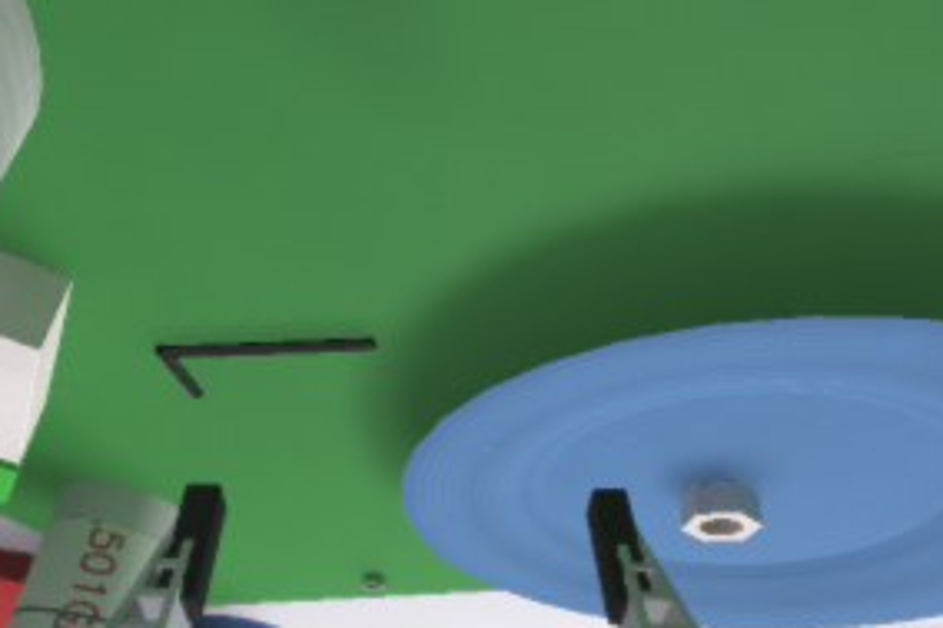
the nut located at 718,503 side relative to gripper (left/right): right
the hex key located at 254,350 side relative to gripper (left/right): left
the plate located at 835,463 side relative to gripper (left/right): right
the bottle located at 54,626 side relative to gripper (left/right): left
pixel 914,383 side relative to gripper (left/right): right
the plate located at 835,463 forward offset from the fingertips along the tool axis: 2.0 inches
